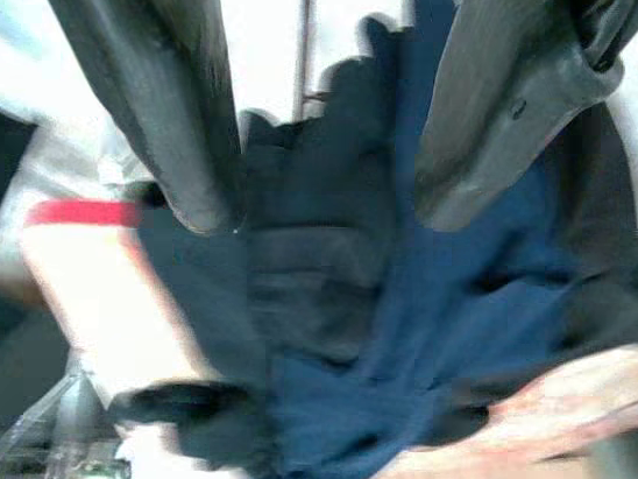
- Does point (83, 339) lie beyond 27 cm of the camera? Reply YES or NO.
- YES
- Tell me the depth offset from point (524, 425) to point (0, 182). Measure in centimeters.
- About 13.8 cm
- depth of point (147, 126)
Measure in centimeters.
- About 6.3 cm
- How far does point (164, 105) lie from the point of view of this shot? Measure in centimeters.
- About 6.1 cm
